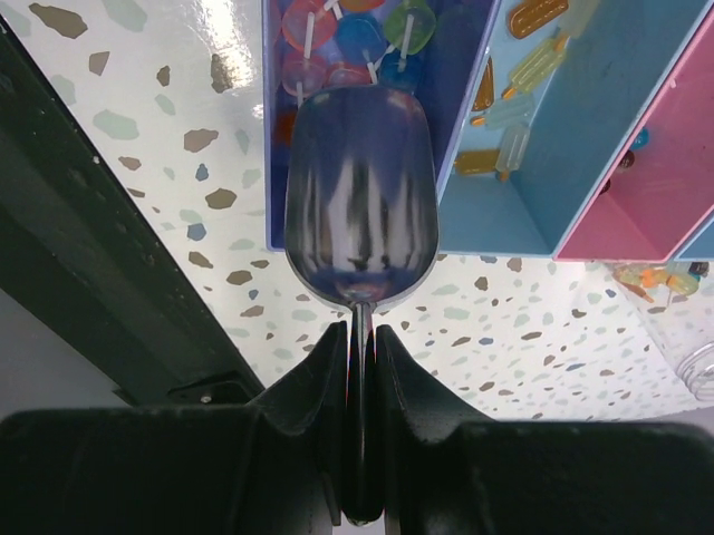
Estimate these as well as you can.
Q1. How far from the camera would you say pixel column 396, row 60 is? Use mm. Tell me briefly.
A1. 204 mm, roughly.

Q2. Length of the straight line joining pixel column 462, row 496 and pixel column 396, row 60? Use mm. Tell me briefly.
A2. Roughly 209 mm.

Q3. How much farther into the scene does pixel column 598, row 215 lie than pixel column 462, row 496? Use mm. Tell me briefly.
A3. The gap is 229 mm.

Q4. What is the depth value of pixel column 170, row 317? Use mm. Tell me briefly.
A4. It's 334 mm away.

Q5. Of pixel column 608, row 153 and pixel column 155, row 255, which sits deeper in the scene? Tell me briefly.
A5. My answer is pixel column 155, row 255.

Q6. how far is pixel column 170, row 317 from pixel column 154, row 119 in real life
Use mm. Tell me briefly.
A6. Estimated: 162 mm.

Q7. Estimate how far from the lens pixel column 154, row 119 is. Use mm. Tell me briefly.
A7. Pixel column 154, row 119 sits about 225 mm away.

